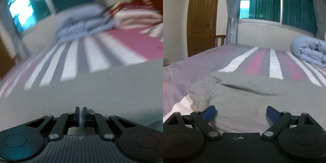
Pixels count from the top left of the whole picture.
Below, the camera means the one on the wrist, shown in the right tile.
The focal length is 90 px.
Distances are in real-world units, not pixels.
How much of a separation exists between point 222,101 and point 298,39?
1.003m

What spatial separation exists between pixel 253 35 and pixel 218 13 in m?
0.814

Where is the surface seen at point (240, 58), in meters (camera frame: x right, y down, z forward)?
(-0.021, -0.145, 0.569)

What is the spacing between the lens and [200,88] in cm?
18.2

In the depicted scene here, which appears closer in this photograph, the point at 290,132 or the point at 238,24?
the point at 290,132

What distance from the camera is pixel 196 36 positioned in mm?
1619

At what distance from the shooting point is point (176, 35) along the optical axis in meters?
1.404

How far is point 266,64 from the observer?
1.628 ft

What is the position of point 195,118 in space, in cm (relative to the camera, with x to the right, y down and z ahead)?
(-4.6, 3.5, 7.5)

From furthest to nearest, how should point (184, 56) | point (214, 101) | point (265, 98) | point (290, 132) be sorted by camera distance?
point (184, 56) > point (265, 98) > point (214, 101) > point (290, 132)

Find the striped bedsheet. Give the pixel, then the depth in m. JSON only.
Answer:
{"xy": [275, 65], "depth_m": 0.490}

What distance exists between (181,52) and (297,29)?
246.8 cm

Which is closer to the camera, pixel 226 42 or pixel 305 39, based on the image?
pixel 305 39

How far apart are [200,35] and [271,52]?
156.0 cm

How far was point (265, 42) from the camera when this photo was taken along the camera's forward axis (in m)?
1.551

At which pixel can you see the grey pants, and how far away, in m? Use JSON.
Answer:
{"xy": [256, 100], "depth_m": 0.195}

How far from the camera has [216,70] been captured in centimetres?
37.6

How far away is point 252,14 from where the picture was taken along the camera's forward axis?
4.619ft

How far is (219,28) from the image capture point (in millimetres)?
1535
